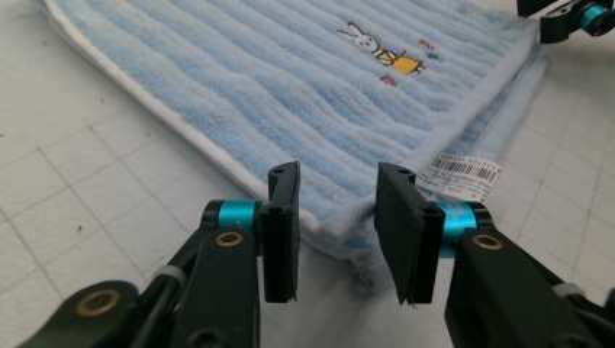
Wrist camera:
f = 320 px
<question>Quick one: depth of point <242, 48>? Use meters. Leave out the unit.</question>
<answer>0.18</answer>
<question>Range to point <443, 174>? Use meters. Leave out the unit.</question>
<answer>0.13</answer>
<question>Can you see whether point <522, 258> or point <122, 160> is farther from the camera?</question>
<answer>point <122, 160></answer>
<question>Between point <142, 121> and point <522, 258>, what's the distance? Use meters. Leave out the unit.</question>
<answer>0.15</answer>
<question>Along the viewing direction, how far away is point <187, 22>? Use meters. Leave out the unit.</question>
<answer>0.19</answer>
<question>What depth does the camera see point <168, 244> at? Use meters. Leave out the unit.</question>
<answer>0.11</answer>
